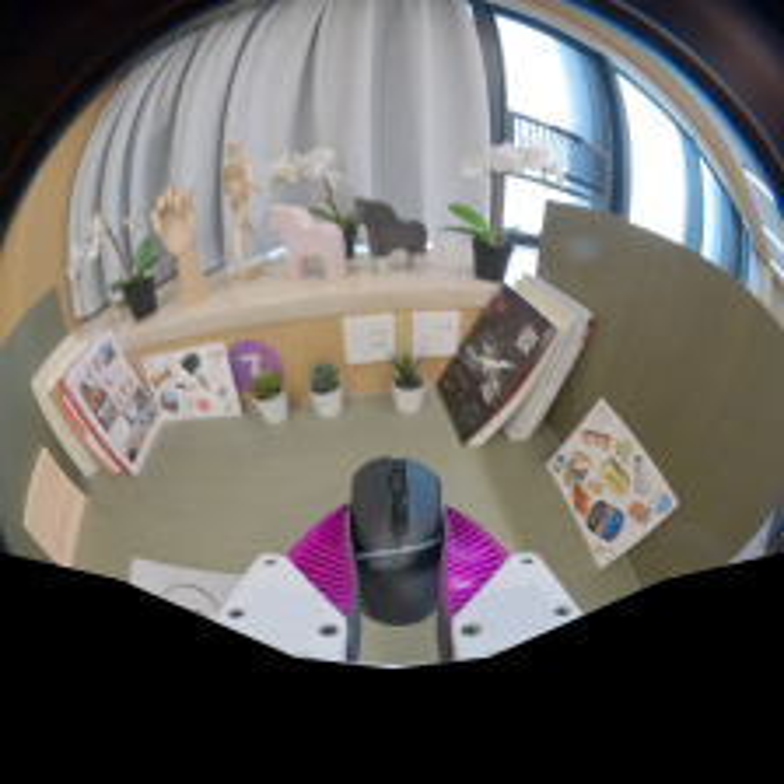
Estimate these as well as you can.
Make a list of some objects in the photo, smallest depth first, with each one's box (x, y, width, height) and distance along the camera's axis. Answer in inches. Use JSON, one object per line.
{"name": "white paper sheet", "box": [130, 560, 112, 60], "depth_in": 10.5}
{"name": "white orchid plant", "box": [444, 140, 120, 105], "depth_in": 12.5}
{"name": "wooden mannequin figure", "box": [150, 189, 56, 119], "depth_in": 14.0}
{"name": "wooden mannequin figure", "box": [220, 140, 42, 133], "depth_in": 17.0}
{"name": "black book", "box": [438, 287, 118, 157], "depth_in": 17.6}
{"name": "white orchid plant", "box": [273, 147, 81, 84], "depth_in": 17.7}
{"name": "pink horse figurine", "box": [270, 206, 76, 74], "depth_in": 18.8}
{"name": "black horse figurine", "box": [354, 200, 73, 56], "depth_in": 19.4}
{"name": "white sticker sheet", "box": [144, 343, 98, 77], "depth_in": 19.6}
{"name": "small potted succulent", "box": [252, 368, 35, 56], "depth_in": 19.7}
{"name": "purple round sign", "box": [228, 340, 56, 52], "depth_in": 19.9}
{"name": "small potted succulent", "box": [312, 364, 31, 52], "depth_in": 20.1}
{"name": "small potted succulent", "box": [388, 350, 39, 63], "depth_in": 21.7}

